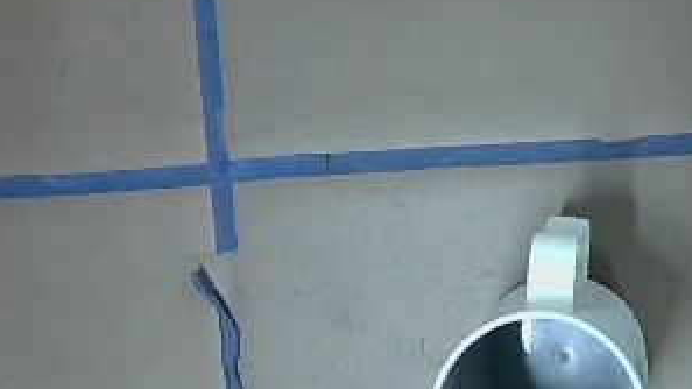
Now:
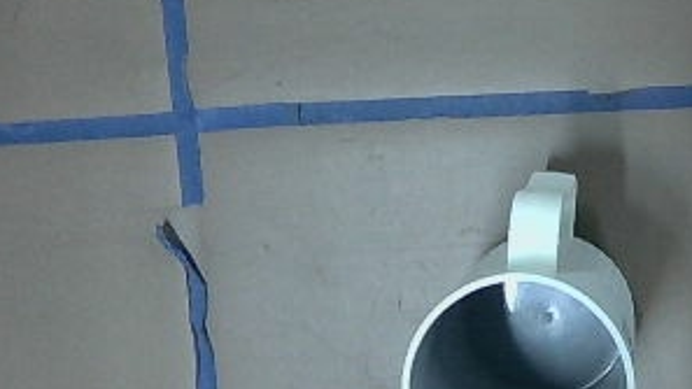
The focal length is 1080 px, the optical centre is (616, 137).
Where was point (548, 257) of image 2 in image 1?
[565, 296]
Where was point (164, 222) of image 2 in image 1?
[199, 269]
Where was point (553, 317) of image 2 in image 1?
[569, 357]
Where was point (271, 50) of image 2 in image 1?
[301, 104]
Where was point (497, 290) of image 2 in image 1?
[515, 328]
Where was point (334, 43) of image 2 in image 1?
[360, 97]
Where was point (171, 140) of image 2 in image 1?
[206, 191]
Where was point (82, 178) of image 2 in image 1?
[121, 227]
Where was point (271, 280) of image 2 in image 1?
[299, 324]
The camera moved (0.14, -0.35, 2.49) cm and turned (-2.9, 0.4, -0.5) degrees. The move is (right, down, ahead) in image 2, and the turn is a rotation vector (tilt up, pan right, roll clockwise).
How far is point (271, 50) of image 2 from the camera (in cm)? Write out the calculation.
In image 1: (301, 104)
Lens distortion: small
Corrected for the turn = (301, 104) rotated by (2.9, -0.4, 0.5) degrees = (292, 46)
Shift in x = 292 - 271 = 21 px
Pixels from centre = 292 - 616 = -324 px
Depth = (focal length × move right - pixels from centre × move ahead) / shift = (1080 × 0.14 - (-324) × 2.49) / 21 = (151.2 - (-806.76)) / 21 = 957.96 / 21 = 45.6 cm
